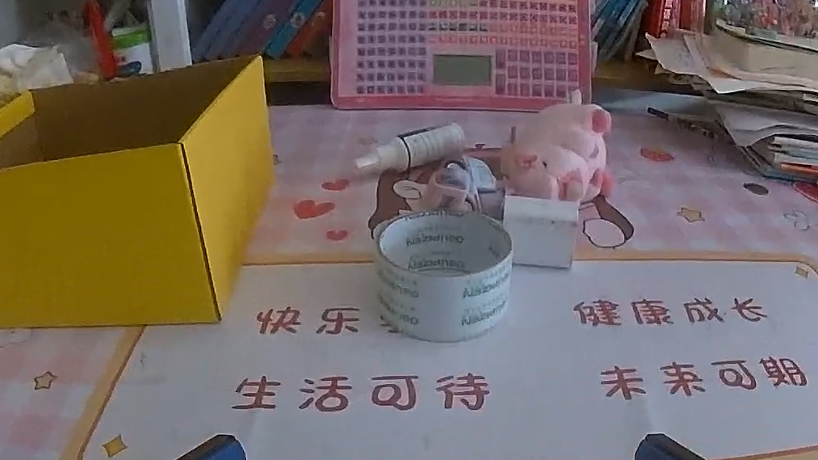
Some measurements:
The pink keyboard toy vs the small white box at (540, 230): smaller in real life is the small white box.
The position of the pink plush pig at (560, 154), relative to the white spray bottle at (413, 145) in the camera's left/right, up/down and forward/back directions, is 0.12 meters to the right, 0.03 meters down and 0.08 meters back.
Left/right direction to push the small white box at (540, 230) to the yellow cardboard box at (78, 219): left.
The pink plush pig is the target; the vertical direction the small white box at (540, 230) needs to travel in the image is up.
